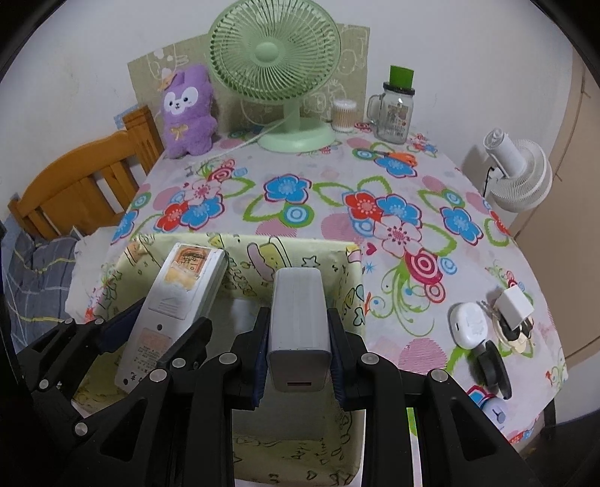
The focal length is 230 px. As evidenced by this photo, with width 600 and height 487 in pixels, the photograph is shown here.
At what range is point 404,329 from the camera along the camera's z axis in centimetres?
21.2

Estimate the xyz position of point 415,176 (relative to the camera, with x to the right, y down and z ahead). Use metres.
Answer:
(0.220, -0.150, 0.372)

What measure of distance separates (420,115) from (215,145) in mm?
584

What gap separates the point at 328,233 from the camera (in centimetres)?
29.2

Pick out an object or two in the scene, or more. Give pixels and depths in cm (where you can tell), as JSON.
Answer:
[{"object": "flowered tablecloth", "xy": [300, 195], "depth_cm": 34.3}, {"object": "glass jar", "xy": [396, 109]}, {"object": "white charger block", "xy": [298, 315], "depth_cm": 10.4}, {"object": "white oval case", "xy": [469, 324], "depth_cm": 18.6}, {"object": "wooden chair", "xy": [75, 187]}, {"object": "white plug adapter", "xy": [515, 304]}]

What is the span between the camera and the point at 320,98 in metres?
0.48

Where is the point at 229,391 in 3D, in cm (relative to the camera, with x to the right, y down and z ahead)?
(-2.2, 4.4, 6.4)

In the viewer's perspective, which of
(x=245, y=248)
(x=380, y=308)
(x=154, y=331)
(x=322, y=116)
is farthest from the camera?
(x=322, y=116)

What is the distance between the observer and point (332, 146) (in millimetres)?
439

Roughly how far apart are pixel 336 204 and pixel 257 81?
0.24 metres

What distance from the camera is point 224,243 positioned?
0.540ft

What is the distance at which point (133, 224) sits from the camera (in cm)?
32.8

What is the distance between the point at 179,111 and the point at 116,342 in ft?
1.57

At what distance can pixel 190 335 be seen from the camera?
0.11 m

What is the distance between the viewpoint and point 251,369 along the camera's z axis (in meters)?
0.07

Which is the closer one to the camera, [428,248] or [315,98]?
[428,248]

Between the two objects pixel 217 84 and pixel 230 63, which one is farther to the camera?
pixel 217 84

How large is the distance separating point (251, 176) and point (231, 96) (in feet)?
0.90
